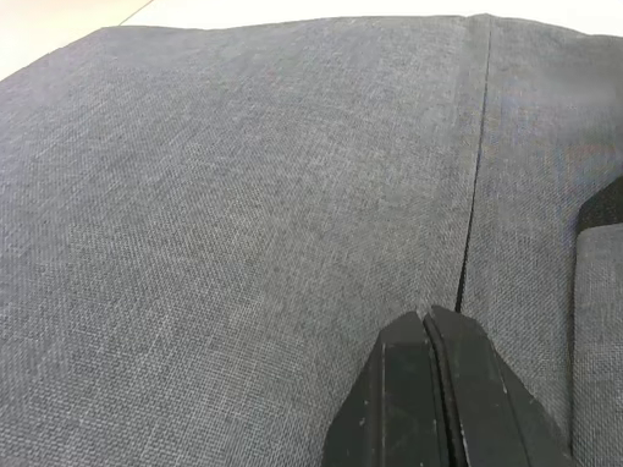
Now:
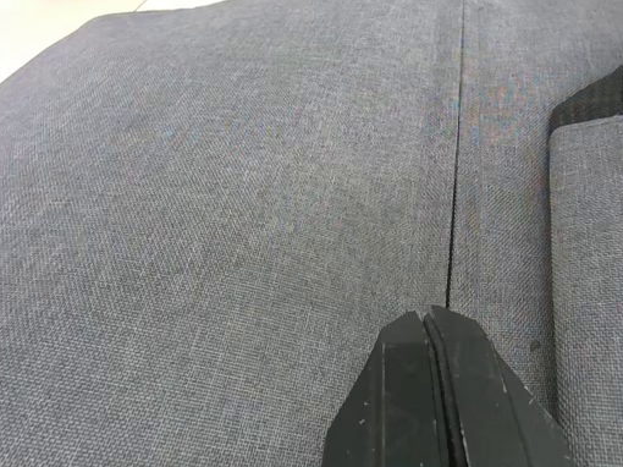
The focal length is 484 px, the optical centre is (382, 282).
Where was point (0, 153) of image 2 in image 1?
out of view
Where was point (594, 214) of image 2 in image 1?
out of view
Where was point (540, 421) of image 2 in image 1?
on the gripper
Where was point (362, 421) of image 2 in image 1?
on the gripper
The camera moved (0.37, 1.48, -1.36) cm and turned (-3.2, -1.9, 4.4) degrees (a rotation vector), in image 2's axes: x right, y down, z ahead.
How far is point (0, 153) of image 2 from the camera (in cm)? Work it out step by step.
Match in image 1: out of view, so can't triangulate
Estimated depth: about 13.0 cm
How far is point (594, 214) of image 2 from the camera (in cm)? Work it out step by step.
Match in image 1: out of view, so can't triangulate
Estimated depth: about 10.4 cm
